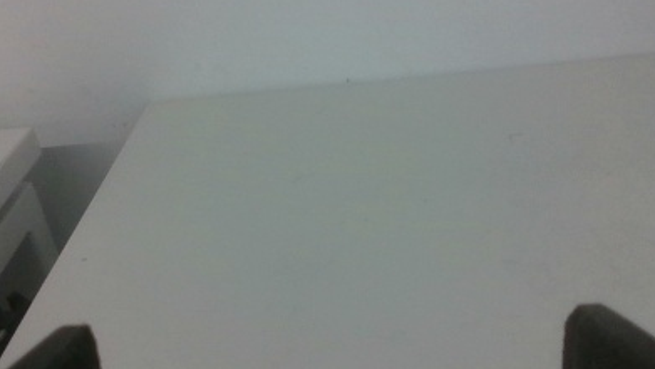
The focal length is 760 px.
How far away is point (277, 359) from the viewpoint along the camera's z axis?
1.156 ft

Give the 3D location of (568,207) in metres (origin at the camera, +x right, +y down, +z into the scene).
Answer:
(0.137, 0.013, 0.436)

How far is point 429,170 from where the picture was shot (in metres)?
0.492

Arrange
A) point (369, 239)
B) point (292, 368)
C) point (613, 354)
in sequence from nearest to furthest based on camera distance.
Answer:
point (613, 354) < point (292, 368) < point (369, 239)

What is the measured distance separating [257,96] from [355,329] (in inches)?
12.63

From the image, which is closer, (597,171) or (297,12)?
(597,171)

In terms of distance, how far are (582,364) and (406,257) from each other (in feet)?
0.983

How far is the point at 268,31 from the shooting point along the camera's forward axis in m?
0.613

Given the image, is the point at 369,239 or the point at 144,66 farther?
the point at 144,66

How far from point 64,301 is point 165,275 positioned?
0.055 metres

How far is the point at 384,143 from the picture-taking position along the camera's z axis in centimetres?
53.4

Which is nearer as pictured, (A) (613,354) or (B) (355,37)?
(A) (613,354)

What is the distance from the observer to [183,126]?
1.981 feet

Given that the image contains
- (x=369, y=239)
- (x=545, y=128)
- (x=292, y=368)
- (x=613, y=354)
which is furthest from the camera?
(x=545, y=128)

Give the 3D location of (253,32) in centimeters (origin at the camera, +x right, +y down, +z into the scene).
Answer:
(-6.0, -12.3, 61.4)

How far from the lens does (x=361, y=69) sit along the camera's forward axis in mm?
626

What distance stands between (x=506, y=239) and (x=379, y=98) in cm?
22.3

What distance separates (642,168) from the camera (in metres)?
0.464

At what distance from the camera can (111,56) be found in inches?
24.74

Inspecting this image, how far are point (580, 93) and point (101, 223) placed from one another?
1.169ft

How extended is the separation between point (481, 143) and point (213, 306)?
224 mm

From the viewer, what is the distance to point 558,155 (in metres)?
0.490

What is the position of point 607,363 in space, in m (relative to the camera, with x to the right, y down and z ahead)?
(0.037, 0.024, 0.103)
